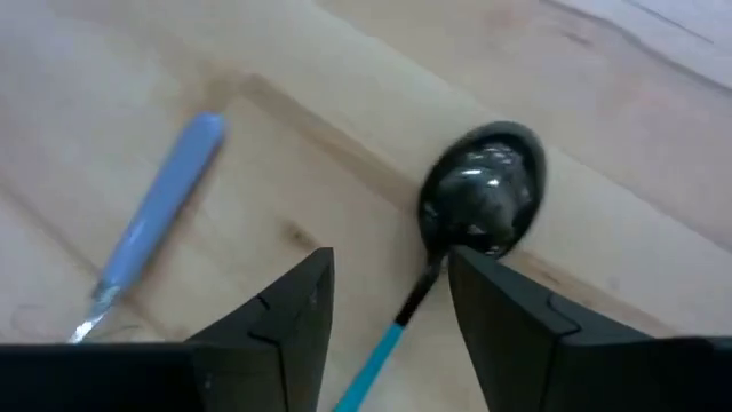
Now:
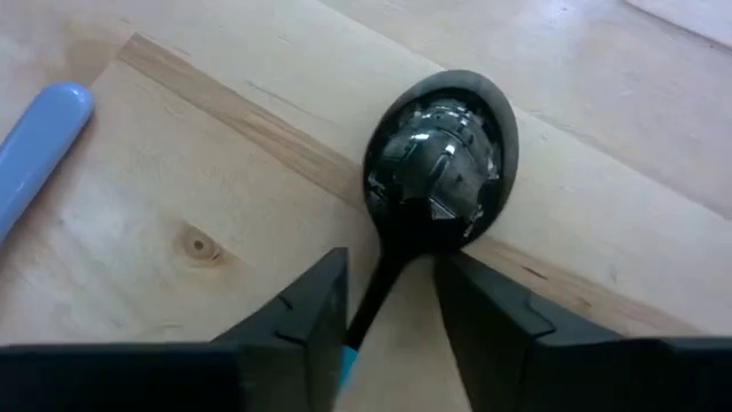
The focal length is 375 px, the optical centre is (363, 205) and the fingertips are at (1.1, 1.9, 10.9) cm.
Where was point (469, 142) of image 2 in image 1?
[510, 176]
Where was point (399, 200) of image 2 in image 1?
[449, 224]
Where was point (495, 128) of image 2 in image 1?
[532, 163]
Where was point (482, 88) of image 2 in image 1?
[524, 134]
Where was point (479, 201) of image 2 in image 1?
[513, 223]
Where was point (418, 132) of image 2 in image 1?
[469, 169]
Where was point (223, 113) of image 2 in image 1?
[315, 137]
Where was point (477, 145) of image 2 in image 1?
[516, 178]
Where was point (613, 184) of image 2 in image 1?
[622, 212]
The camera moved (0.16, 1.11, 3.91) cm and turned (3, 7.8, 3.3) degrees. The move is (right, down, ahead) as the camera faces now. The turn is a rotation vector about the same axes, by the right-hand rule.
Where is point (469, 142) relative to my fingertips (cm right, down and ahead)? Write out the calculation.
Same point in image 1: (510, 176)
Lens distortion: small
With the camera's turn undone = (510, 176) rotated by (-3, -7.8, -3.3) degrees = (452, 190)
Disparity in y = 190 − 142 = 48 px
Pixels from centre = 190 − 205 = -15 px
Depth = (focal length × move down − pixels from centre × move ahead) ÷ disparity = (375 × 1.11 − (-15) × 3.91) ÷ 48 = (416.25 − (-58.65)) ÷ 48 = 474.9 ÷ 48 = 9.9 cm
Right of the camera = (x − centre x) × depth ÷ focal length = (469 − 363) × 9.9 ÷ 375 = 2.8 cm
Down from the camera = (y − centre y) × depth ÷ focal length = (142 − 205) × 9.9 ÷ 375 = -1.7 cm
From the fingertips = (right, down, depth) − fingertips = (2.8, -1.7, 9.9) − (1.1, 1.9, 10.9) = (1.7, -3.6, -1.0) cm
Would closing now pinch that exact spot? no
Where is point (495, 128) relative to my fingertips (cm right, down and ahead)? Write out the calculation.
Same point in image 1: (532, 163)
Lens distortion: small
With the camera's turn undone = (532, 163) rotated by (-3, -7.8, -3.3) degrees = (471, 177)
Disparity in y = 177 − 128 = 49 px
Pixels from centre = 177 − 205 = -28 px
Depth = (focal length × move down − pixels from centre × move ahead) ÷ disparity = (375 × 1.11 − (-28) × 3.91) ÷ 49 = (416.25 − (-109.48)) ÷ 49 = 525.73 ÷ 49 = 10.7 cm
Right of the camera = (x − centre x) × depth ÷ focal length = (495 − 363) × 10.7 ÷ 375 = 3.8 cm
Down from the camera = (y − centre y) × depth ÷ focal length = (128 − 205) × 10.7 ÷ 375 = -2.2 cm
From the fingertips = (right, down, depth) − fingertips = (3.8, -2.2, 10.7) − (1.1, 1.9, 10.9) = (2.7, -4.1, -0.2) cm
Would closing now pinch that exact spot? no
